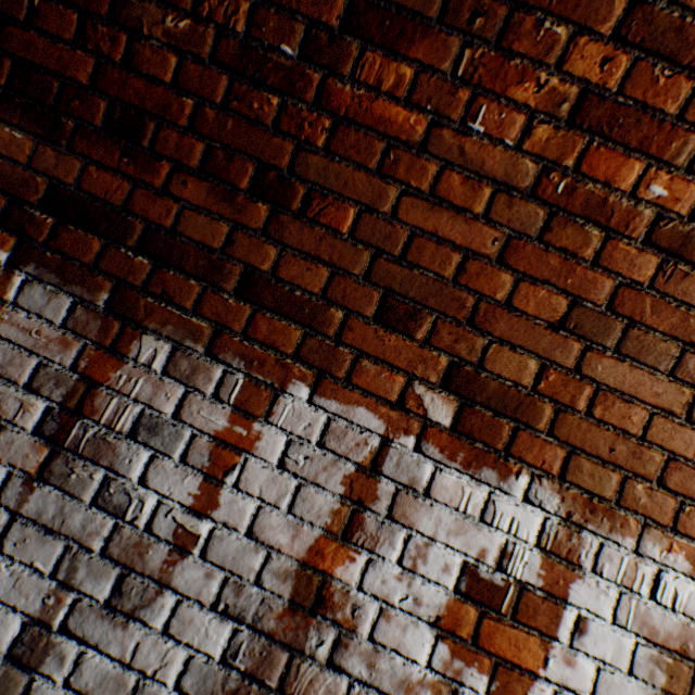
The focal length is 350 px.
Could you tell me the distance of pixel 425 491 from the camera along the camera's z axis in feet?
3.02

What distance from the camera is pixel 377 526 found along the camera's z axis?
0.91m

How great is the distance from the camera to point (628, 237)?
906 mm

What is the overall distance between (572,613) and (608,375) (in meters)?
0.62

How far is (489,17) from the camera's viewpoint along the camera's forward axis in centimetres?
84

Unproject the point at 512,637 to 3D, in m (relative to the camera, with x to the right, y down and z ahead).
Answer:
(0.41, 0.73, 0.87)

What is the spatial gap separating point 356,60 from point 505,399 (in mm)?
982

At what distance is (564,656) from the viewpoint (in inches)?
34.2

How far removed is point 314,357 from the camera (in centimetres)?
96

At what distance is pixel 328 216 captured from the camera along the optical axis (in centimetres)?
97

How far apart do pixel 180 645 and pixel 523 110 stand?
1580 millimetres

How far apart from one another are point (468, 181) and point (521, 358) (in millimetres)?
498

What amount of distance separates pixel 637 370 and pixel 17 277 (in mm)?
1733

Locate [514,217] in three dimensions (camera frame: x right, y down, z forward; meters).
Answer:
(0.45, -0.35, 0.93)

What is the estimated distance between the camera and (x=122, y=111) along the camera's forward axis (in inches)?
39.2

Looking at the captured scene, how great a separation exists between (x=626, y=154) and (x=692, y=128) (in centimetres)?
14

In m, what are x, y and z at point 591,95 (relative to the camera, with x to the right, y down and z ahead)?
(0.60, -0.62, 0.85)

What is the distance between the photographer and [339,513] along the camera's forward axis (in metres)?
0.91

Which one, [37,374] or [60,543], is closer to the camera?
[60,543]

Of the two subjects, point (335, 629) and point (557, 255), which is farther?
point (557, 255)
